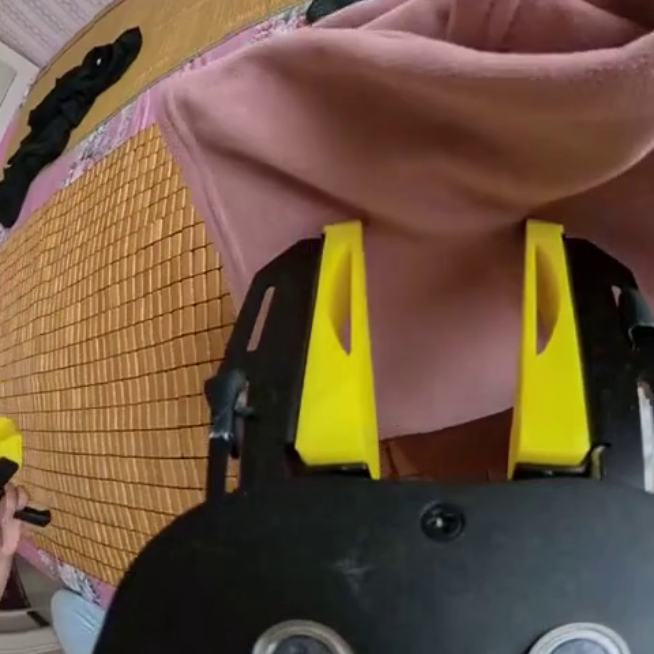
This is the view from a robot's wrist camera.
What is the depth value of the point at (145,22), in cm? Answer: 91.8 cm
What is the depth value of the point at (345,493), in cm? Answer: 5.8 cm
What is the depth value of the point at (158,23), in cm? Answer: 86.4 cm
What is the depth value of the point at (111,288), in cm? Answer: 66.3 cm
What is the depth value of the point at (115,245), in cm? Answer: 68.0 cm
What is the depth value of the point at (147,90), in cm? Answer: 76.9 cm
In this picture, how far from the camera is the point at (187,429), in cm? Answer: 52.8 cm
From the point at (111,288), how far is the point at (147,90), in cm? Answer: 48.0 cm
